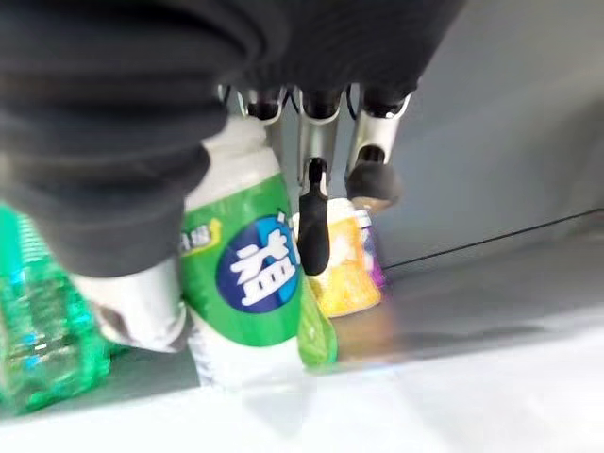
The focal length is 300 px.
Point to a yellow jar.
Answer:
(344, 269)

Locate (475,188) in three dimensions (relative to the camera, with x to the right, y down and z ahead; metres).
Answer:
(0.208, -0.058, 0.332)

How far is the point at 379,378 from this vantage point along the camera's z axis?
87 mm

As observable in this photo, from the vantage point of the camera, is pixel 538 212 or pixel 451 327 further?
pixel 538 212

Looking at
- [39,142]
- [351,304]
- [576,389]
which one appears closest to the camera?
[39,142]

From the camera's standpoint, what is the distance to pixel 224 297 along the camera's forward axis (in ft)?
0.269

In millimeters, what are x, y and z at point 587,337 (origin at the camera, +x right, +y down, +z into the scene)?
(78, 25, 77)

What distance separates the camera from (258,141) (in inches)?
3.24

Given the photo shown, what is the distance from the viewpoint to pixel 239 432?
9.4 centimetres

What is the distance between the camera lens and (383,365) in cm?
9.0

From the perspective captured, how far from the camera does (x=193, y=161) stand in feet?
0.204

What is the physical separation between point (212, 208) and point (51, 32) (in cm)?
4.3

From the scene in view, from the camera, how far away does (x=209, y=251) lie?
78 millimetres

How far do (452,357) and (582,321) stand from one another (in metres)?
0.054

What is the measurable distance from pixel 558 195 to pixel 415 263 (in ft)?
0.515

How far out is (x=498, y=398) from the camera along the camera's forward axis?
78 millimetres

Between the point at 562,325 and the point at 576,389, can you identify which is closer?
the point at 576,389

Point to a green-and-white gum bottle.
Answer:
(251, 282)

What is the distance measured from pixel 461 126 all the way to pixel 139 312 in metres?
0.371
